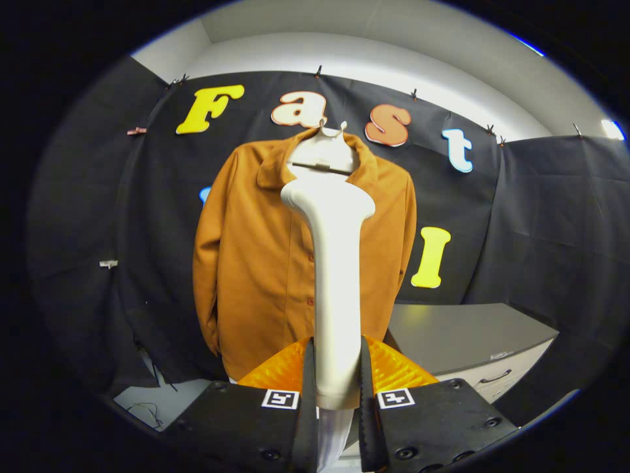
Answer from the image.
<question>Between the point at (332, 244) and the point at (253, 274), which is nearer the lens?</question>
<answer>The point at (332, 244)</answer>
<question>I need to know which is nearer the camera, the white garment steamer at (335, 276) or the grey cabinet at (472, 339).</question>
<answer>The white garment steamer</answer>
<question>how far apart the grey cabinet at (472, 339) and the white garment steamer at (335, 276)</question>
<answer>44.6 cm</answer>
